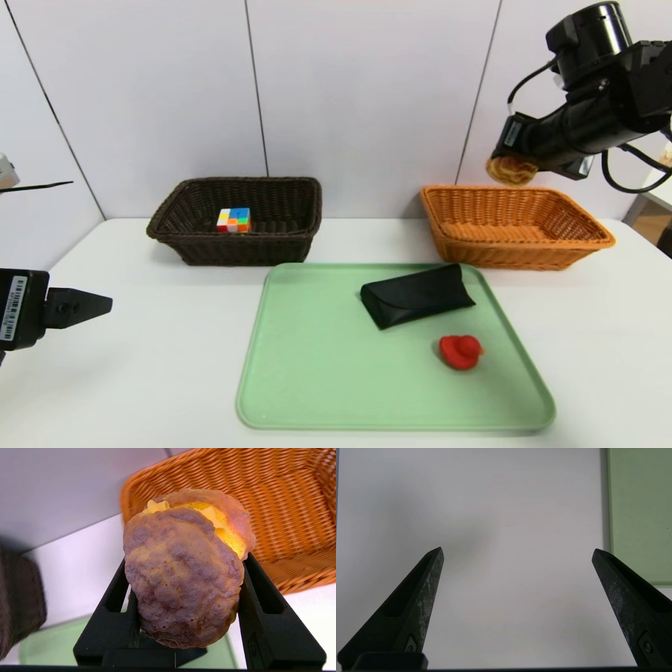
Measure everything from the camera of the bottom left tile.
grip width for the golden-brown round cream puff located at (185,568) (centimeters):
5
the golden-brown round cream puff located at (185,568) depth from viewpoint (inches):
3
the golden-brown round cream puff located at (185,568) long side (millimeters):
78
